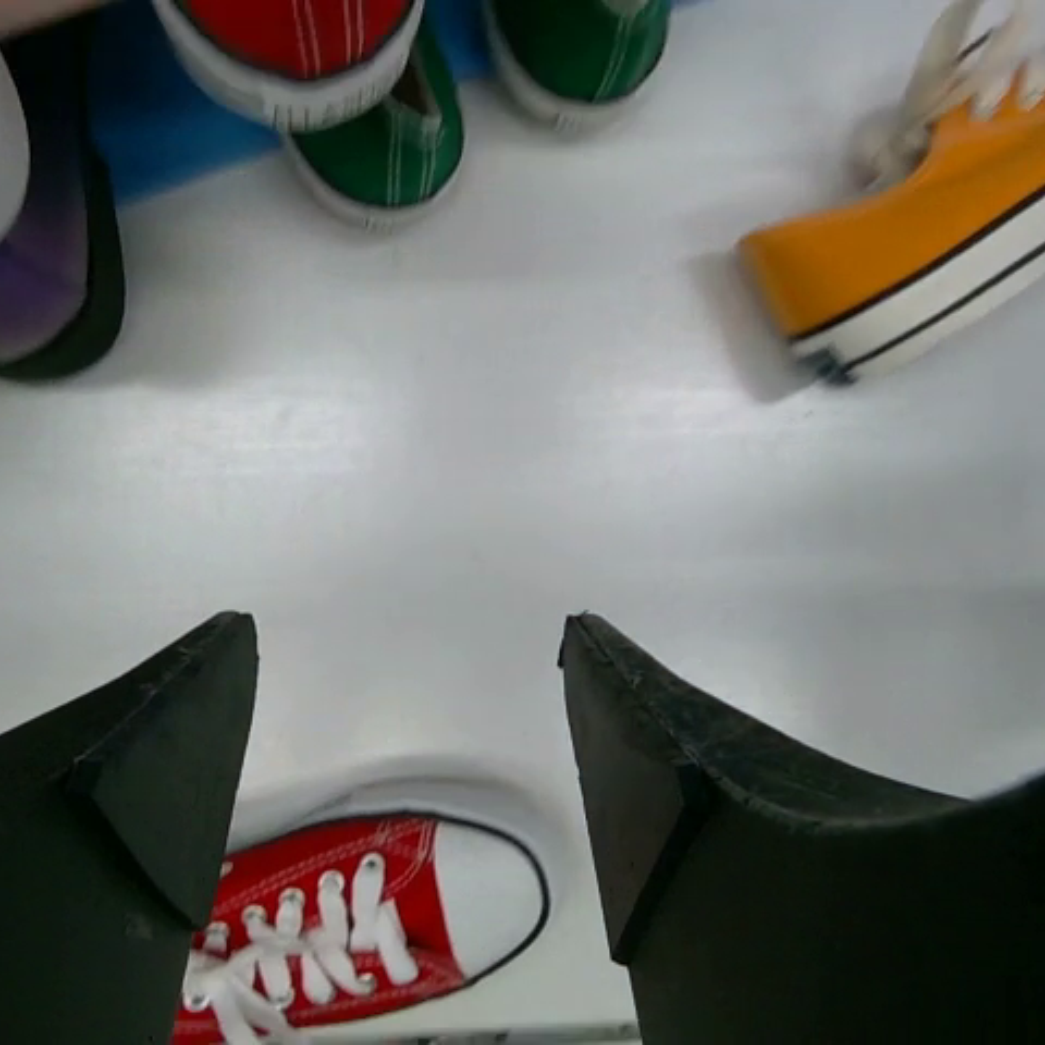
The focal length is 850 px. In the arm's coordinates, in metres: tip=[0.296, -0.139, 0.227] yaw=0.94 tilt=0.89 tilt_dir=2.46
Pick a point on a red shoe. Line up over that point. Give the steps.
Red shoe: at (292, 64)
Where the gripper would land: (397, 573)
Offset right in the image: about -0.022 m
Offset up in the image: about 0.119 m
Image right, in the arm's axes = (cos(yaw), sin(yaw)) = (cos(0.94), sin(0.94)) = (0.590, 0.808)
Image up, in the arm's axes = (-sin(yaw), cos(yaw)) = (-0.808, 0.590)
Move = offset right * image right + offset up * image up = -0.022 * (0.590, 0.808) + 0.119 * (-0.808, 0.590) = (-0.109, 0.052) m
Goal = tip + move = (0.296, -0.139) + (-0.109, 0.052) = (0.187, -0.087) m
Length of the move = sqrt((-0.109)^2 + 0.052^2) = 0.121 m
Lined up already (within 0.02 m)? 0.121 >= 0.02, so no
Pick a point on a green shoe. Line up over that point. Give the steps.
Green shoe: at (573, 59)
Where the gripper would land: (397, 573)
Offset right in the image: about 0.064 m
Offset up in the image: about 0.184 m
Image right, in the arm's axes = (cos(yaw), sin(yaw)) = (cos(0.94), sin(0.94)) = (0.590, 0.808)
Image up, in the arm's axes = (-sin(yaw), cos(yaw)) = (-0.808, 0.590)
Move = offset right * image right + offset up * image up = 0.064 * (0.590, 0.808) + 0.184 * (-0.808, 0.590) = (-0.111, 0.160) m
Goal = tip + move = (0.296, -0.139) + (-0.111, 0.160) = (0.185, 0.021) m
Length of the move = sqrt((-0.111)^2 + 0.160^2) = 0.195 m
Lined up already (within 0.02 m)? 0.195 >= 0.02, so no
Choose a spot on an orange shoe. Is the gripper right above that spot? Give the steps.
Orange shoe: at (998, 168)
Where the gripper would land: (397, 573)
Offset right in the image: about 0.220 m
Offset up in the image: about 0.147 m
Image right, in the arm's axes = (cos(yaw), sin(yaw)) = (cos(0.94), sin(0.94)) = (0.590, 0.808)
Image up, in the arm's axes = (-sin(yaw), cos(yaw)) = (-0.808, 0.590)
Move = offset right * image right + offset up * image up = 0.220 * (0.590, 0.808) + 0.147 * (-0.808, 0.590) = (0.011, 0.264) m
Goal = tip + move = (0.296, -0.139) + (0.011, 0.264) = (0.307, 0.125) m
Length of the move = sqrt(0.011^2 + 0.264^2) = 0.264 m
Lined up (within 0.02 m)? 0.264 >= 0.02, so no
